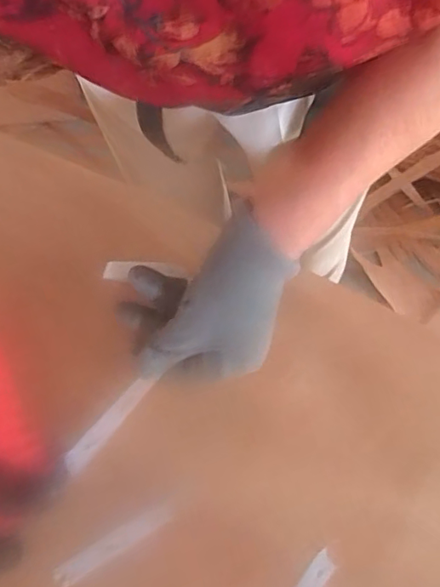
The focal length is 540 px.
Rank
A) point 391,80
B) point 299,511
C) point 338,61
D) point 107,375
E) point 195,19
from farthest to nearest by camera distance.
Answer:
point 107,375, point 299,511, point 391,80, point 338,61, point 195,19

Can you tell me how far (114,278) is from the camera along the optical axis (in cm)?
43.7

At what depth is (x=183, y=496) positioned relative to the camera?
0.379 meters

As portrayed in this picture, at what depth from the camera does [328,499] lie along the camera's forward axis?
37.0cm

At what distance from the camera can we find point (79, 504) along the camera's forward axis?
36.8 centimetres

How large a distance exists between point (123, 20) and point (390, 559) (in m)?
0.345

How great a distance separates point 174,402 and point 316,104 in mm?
265

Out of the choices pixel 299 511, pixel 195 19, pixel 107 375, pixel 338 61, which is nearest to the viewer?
pixel 195 19

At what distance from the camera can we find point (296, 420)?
39.6 cm

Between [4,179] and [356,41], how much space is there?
1.108 ft

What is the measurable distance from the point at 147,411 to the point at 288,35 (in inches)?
10.70

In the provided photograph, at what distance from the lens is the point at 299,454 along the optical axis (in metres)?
0.386

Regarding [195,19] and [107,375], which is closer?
[195,19]

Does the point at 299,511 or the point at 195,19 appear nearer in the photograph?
the point at 195,19

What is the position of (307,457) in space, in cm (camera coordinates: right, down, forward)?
(6.1, 11.3, 38.4)

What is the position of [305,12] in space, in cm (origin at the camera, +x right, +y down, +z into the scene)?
(3.6, -11.9, 22.3)

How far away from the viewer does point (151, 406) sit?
40.2 centimetres

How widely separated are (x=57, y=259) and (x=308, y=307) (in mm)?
210

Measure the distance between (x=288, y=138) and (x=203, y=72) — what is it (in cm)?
27.8

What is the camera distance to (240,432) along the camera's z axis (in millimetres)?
396

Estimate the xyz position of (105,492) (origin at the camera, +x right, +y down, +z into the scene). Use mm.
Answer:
(-77, 134, 375)

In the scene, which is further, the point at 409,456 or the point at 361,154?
the point at 409,456

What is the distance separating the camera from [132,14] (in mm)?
240
